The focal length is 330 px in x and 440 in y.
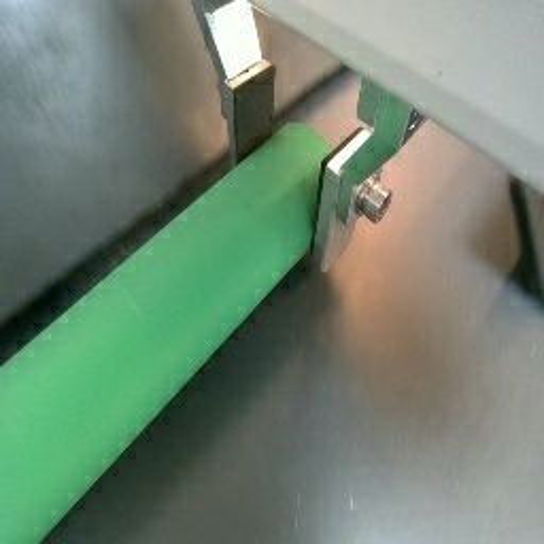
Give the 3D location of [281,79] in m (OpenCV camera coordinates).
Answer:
(0.010, -0.088, 0.201)

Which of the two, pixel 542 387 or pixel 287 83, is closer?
pixel 542 387

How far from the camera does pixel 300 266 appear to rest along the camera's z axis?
15.8 centimetres

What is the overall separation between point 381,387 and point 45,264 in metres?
0.148

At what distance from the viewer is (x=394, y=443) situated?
0.118m

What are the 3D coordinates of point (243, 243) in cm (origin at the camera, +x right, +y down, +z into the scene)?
(-0.9, -0.9, 12.9)

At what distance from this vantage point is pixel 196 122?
177mm

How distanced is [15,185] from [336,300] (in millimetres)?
144

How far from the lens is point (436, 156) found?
0.628 feet

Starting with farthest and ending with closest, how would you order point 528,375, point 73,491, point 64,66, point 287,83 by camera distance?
point 287,83, point 64,66, point 528,375, point 73,491

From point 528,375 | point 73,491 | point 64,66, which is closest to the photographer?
point 73,491

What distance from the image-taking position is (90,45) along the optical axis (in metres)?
0.157

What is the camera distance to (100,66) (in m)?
0.158

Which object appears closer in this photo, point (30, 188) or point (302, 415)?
point (302, 415)

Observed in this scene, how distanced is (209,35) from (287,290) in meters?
0.085

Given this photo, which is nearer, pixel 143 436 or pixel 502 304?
pixel 143 436

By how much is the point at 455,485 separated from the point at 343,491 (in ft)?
0.124

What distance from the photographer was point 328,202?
125 millimetres

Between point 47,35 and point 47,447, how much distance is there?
0.442 ft

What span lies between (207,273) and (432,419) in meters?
0.092

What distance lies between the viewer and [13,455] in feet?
0.313

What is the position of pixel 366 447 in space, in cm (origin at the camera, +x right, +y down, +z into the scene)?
(3.6, 4.6, 11.8)

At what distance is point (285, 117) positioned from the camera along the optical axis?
0.208m
